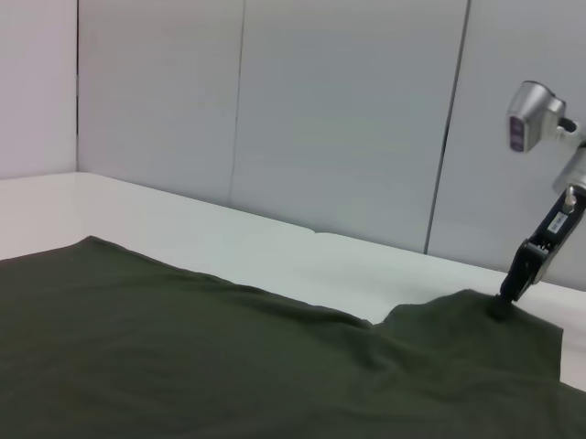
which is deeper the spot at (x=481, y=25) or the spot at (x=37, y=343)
the spot at (x=481, y=25)
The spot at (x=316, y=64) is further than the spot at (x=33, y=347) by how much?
44.5cm
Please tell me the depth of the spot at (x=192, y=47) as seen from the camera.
103.0cm
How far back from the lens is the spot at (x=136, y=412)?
41.4cm
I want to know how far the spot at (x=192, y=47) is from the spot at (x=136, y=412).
77.3cm
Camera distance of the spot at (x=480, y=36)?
81.8cm
